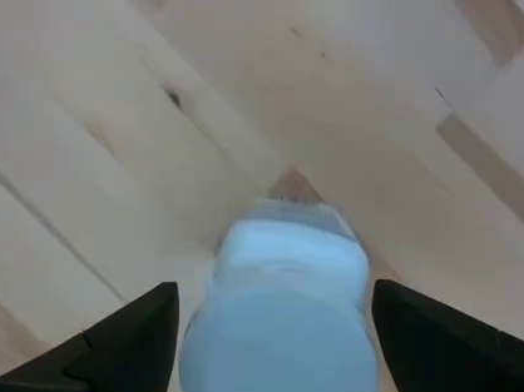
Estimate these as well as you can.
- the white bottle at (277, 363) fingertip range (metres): 0.034
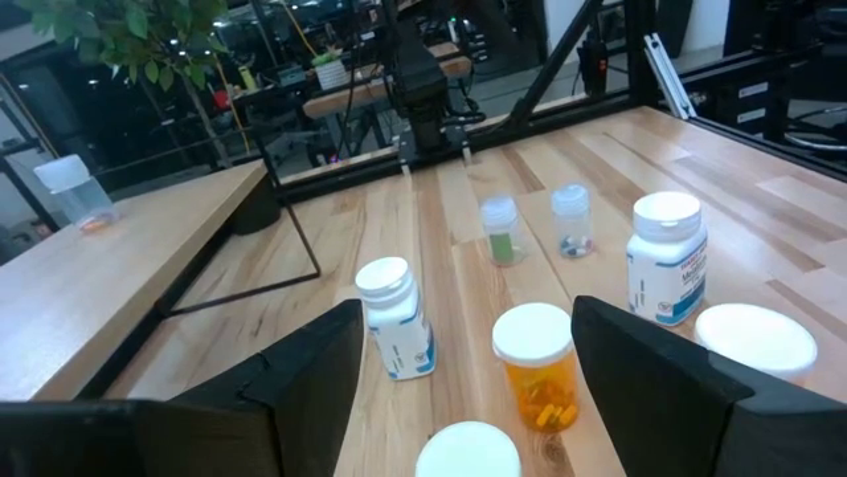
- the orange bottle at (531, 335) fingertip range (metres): 0.134
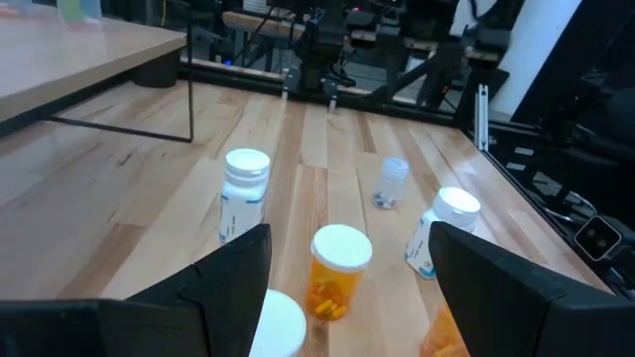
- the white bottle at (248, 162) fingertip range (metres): 0.188
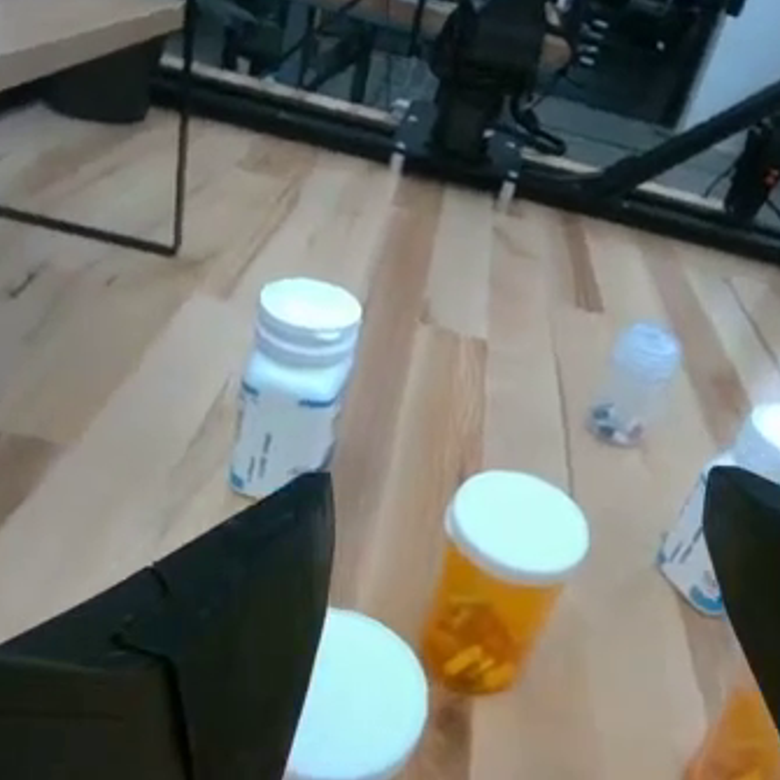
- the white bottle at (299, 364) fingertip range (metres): 0.181
